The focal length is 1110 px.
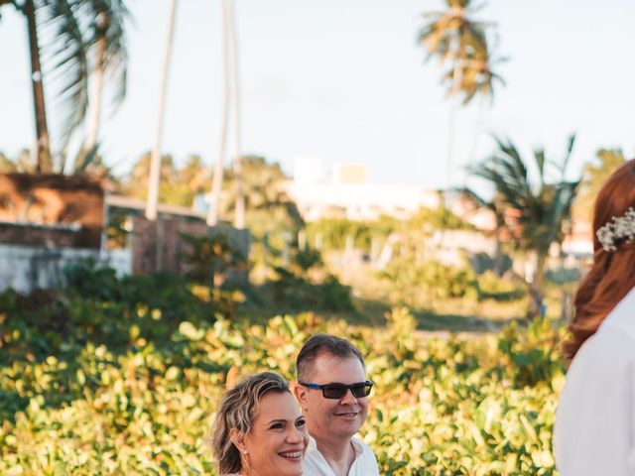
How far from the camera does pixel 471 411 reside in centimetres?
599

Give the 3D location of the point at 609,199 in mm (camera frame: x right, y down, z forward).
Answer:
(519, -68, 1968)

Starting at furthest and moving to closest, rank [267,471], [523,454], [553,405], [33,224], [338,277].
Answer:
1. [338,277]
2. [33,224]
3. [553,405]
4. [523,454]
5. [267,471]

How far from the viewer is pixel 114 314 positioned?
13414 millimetres

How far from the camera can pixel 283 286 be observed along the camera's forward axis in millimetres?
24250

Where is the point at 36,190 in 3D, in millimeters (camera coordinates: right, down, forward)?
(-4282, -718, 16859)

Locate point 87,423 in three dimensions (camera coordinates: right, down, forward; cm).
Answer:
(-139, 112, 668)

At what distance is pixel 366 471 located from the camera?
149 inches

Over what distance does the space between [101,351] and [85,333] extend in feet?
12.9

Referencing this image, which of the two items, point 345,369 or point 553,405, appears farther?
point 553,405

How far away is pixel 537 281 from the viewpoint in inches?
778

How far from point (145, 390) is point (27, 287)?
25.6 feet

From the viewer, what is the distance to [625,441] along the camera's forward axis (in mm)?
1778

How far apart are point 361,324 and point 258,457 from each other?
18.7 m

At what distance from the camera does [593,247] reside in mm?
2020

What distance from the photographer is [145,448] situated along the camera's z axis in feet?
19.3

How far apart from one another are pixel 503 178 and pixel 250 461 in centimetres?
1717

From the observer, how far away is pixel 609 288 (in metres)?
1.94

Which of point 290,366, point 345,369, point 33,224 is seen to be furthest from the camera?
point 33,224

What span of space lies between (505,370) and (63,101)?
8804mm

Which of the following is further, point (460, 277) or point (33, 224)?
point (460, 277)

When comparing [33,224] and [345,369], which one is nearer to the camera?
[345,369]

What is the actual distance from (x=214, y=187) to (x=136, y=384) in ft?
82.4
